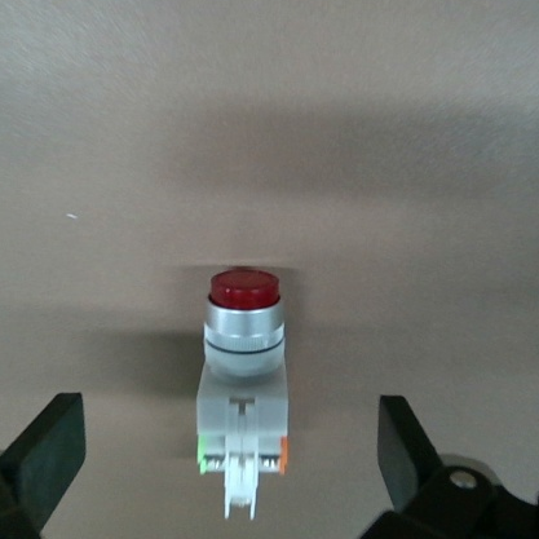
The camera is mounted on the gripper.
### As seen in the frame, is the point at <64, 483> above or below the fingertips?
Below

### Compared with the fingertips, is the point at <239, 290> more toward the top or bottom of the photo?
Top

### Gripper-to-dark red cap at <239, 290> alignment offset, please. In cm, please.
Right 0.3 centimeters, then up 4.4 centimeters

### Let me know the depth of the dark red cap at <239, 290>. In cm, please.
16.3 centimeters

